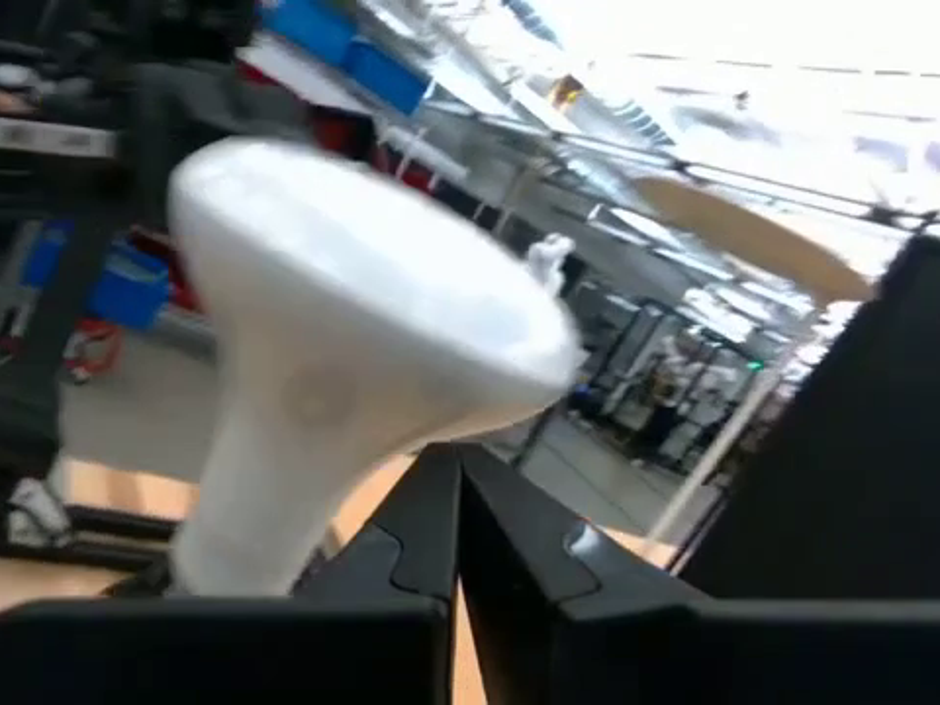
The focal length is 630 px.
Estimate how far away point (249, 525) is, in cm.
13.7
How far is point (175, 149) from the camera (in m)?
0.223
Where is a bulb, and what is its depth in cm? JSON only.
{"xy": [398, 343], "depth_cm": 10.7}
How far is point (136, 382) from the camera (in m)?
2.792
